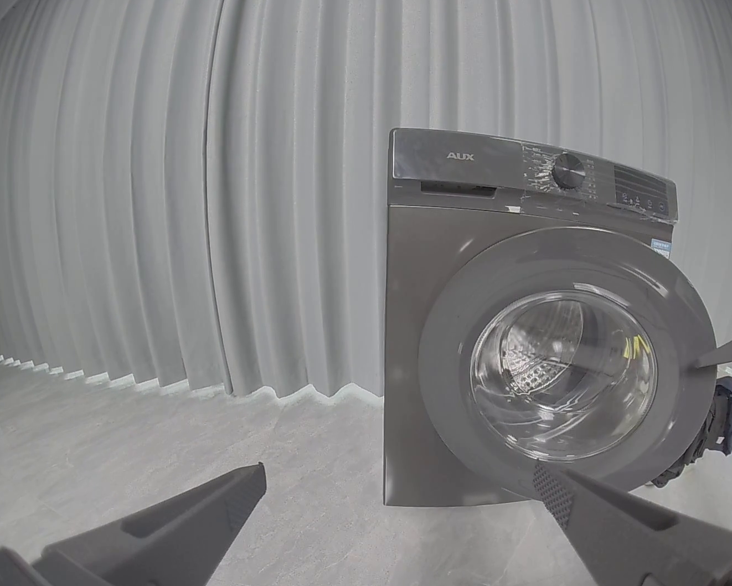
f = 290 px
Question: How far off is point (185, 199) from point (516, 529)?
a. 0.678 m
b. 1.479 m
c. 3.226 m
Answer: b

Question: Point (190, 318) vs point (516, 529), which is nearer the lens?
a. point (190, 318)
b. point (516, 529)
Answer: b

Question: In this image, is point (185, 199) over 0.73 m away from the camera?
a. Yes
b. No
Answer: a

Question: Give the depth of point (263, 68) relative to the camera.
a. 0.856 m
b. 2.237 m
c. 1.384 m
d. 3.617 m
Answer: a

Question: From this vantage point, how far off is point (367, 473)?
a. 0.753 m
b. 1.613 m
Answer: a

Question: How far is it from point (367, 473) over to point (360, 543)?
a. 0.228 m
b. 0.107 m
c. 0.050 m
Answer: a

